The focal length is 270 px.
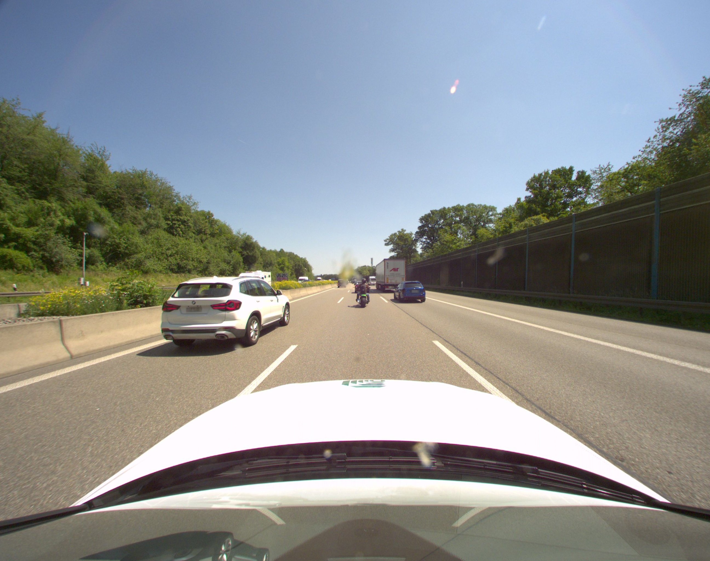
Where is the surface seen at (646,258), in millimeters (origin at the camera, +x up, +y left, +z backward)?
(824, -11662, -10800)

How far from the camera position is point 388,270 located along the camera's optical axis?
31048 millimetres

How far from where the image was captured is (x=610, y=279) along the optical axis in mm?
12369

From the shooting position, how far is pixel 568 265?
1489 cm

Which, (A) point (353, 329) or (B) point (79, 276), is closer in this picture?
(A) point (353, 329)

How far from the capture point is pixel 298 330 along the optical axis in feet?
27.3

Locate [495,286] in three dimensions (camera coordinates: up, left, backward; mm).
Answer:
(-681, -11635, -22726)

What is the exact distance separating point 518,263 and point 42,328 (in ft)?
75.4

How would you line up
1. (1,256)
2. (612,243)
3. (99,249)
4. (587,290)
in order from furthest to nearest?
1. (99,249)
2. (1,256)
3. (587,290)
4. (612,243)

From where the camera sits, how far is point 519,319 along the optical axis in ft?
31.9

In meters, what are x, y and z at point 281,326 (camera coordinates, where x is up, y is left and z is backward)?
(-1.51, 2.56, -8.64)

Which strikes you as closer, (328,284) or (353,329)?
(353,329)

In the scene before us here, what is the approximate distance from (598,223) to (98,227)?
49.3 m

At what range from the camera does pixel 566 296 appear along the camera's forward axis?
13258 mm

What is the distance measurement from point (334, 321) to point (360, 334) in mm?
2827

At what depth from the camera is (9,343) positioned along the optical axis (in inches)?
180

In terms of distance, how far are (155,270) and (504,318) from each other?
49235 mm

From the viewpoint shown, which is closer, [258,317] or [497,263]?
[258,317]

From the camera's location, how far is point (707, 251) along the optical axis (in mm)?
8896

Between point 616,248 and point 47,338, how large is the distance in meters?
19.2

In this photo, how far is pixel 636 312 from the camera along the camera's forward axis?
10353 mm

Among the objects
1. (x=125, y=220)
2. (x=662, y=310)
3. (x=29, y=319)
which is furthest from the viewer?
(x=125, y=220)

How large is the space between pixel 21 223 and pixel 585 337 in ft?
146
